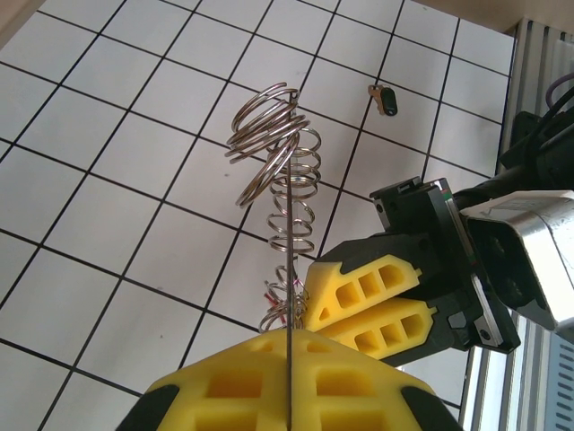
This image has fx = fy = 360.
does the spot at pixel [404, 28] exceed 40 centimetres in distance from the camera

Yes.

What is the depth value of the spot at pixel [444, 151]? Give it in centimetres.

50.1 centimetres.

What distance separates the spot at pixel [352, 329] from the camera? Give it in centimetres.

17.3 centimetres.

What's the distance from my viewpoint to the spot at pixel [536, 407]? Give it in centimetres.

39.3 centimetres.

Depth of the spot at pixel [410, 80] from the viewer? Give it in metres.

0.540 metres.

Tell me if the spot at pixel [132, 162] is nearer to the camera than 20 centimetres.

No.

